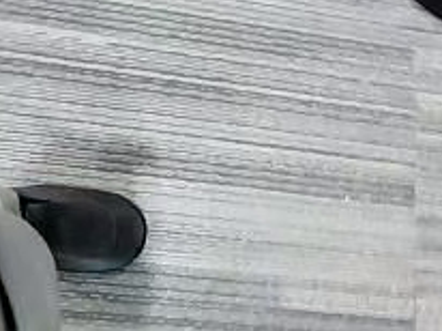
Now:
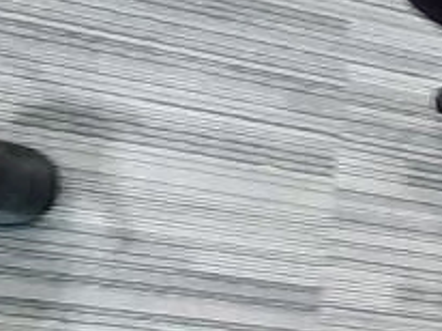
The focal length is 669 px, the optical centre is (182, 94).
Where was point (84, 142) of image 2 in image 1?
[166, 185]
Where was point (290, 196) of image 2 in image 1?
[374, 227]
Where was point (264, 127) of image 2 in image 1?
[342, 159]
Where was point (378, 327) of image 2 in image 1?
out of view
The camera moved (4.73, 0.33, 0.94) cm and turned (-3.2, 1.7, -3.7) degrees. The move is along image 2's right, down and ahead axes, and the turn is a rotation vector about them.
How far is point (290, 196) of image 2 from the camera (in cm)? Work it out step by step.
In image 1: (374, 227)
Lens distortion: small
Without the rotation = (374, 227) rotated by (3.2, -1.7, 3.7) degrees = (343, 199)
Disparity in x = 343 - 290 = 53 px
Pixels from centre = 343 - 182 = 161 px
Depth = (focal length * move right - pixels from centre * move ahead) / disparity = (669 * 4.73 - 161 * 0.94) / 53 = (3164.37 - 151.34) / 53 = 3013.03 / 53 = 56.8 cm
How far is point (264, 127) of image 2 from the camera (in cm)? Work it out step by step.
In image 1: (342, 159)
Lens distortion: small
Without the rotation = (342, 159) rotated by (3.2, -1.7, 3.7) degrees = (317, 131)
Disparity in x = 317 - 264 = 53 px
Pixels from centre = 317 - 182 = 135 px
Depth = (focal length * move right - pixels from centre * move ahead) / disparity = (669 * 4.73 - 135 * 0.94) / 53 = (3164.37 - 126.9) / 53 = 3037.47 / 53 = 57.3 cm
